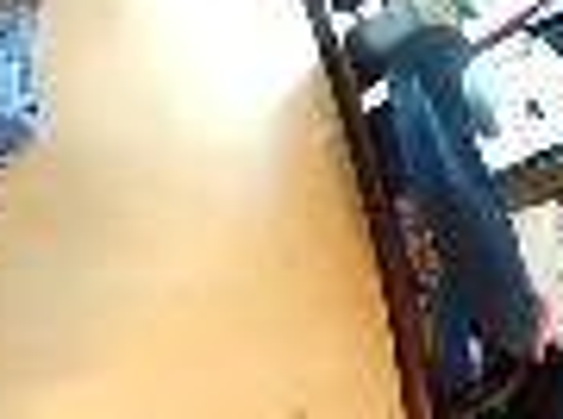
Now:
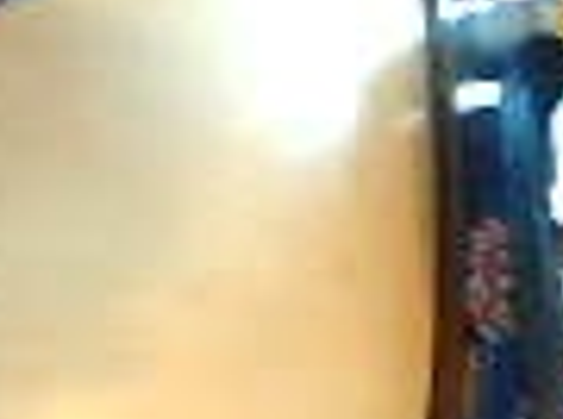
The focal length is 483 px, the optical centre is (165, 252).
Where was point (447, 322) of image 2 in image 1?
[394, 281]
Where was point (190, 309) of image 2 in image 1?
[173, 308]
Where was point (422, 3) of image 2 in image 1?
[312, 27]
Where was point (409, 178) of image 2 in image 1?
[332, 175]
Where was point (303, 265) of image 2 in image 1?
[251, 261]
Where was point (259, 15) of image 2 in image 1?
[176, 88]
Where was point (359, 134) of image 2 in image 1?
[279, 152]
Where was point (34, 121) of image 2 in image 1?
[41, 208]
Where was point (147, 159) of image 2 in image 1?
[119, 214]
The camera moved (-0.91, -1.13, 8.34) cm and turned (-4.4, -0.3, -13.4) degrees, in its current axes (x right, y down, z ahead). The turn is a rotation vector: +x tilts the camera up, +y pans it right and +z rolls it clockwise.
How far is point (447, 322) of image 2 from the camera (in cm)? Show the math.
Same point in image 1: (394, 281)
Lens distortion: too large to triangulate
Depth ~ 31.8 cm
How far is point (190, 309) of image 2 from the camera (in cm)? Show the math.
Same point in image 1: (173, 308)
Lens distortion: small
Without the rotation = (173, 308) rotated by (4.4, 0.3, 13.4) degrees = (167, 272)
Shift in y = 272 - 309 = -37 px
Pixels from centre = 272 - 252 = 20 px
Depth = (focal length * move down - pixels from centre * move ahead) / shift = (483 * (-1.13) - 20 * 8.34) / (-37) = (-545.79 - 166.8) / (-37) = -712.59 / (-37) = 19.3 cm
